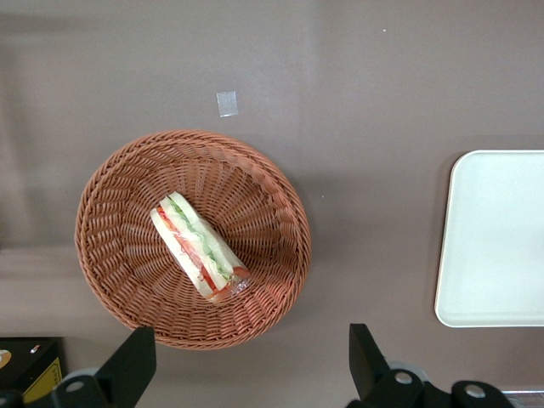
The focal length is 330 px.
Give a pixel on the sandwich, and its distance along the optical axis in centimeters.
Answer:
[197,248], 37.4 centimeters

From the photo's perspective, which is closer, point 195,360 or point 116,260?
point 116,260

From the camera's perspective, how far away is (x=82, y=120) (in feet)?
1.43

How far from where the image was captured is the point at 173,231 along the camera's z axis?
393 mm

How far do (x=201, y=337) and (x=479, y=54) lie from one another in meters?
0.52

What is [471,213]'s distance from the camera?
46.2 centimetres

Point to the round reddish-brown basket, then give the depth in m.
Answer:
(120, 290), 0.450 m

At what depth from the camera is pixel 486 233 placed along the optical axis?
469 millimetres

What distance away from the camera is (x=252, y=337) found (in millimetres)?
447

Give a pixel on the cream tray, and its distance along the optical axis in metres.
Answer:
(493, 256), 0.478 metres

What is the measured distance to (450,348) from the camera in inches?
20.39

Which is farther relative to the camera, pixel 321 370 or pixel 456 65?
pixel 321 370

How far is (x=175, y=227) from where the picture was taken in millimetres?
396

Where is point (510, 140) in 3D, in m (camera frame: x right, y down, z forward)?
(0.318, -0.092, 0.442)

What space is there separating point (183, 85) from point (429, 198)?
367 millimetres

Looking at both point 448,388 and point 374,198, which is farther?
point 448,388

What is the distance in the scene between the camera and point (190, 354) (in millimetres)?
518

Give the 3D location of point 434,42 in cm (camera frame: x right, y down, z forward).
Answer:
(20.3, -21.1, 41.4)

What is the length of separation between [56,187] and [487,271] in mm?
631

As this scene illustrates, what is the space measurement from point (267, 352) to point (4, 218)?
0.43m
